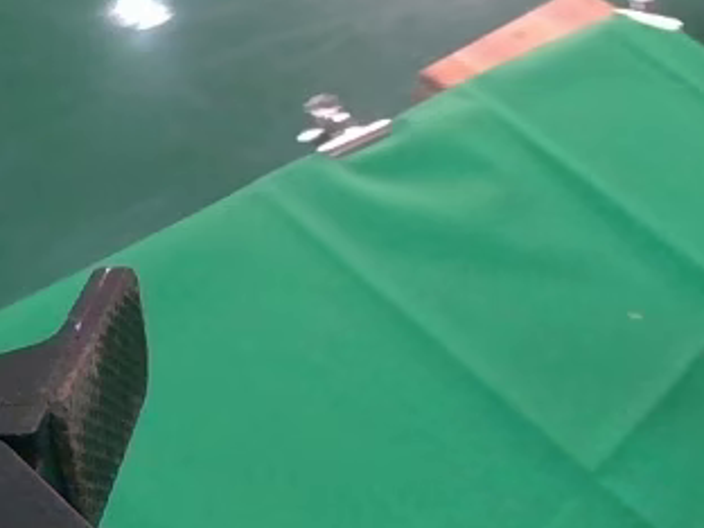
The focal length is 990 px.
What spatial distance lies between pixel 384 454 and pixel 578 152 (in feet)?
1.341

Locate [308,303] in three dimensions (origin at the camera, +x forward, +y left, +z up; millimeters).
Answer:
(705, 30, -28)

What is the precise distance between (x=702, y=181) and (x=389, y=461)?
494mm

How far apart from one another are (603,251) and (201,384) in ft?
1.248

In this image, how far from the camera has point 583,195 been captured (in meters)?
0.881

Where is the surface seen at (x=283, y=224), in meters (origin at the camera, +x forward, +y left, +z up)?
(0.748, 0.051, 0.030)

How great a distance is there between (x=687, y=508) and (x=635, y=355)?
5.16 inches

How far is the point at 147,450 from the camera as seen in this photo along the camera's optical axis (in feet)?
1.963

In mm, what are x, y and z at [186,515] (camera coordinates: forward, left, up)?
(578, 95, -146)

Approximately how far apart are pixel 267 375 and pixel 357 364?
6.6cm

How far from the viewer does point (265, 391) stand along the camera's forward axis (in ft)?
2.128

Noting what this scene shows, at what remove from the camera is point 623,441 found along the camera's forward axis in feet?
2.315

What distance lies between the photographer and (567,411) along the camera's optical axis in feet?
2.326

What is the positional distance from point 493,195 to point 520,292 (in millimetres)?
107

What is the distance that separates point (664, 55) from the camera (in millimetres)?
1086

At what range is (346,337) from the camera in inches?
27.43

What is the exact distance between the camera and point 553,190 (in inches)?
34.28

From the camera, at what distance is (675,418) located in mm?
736
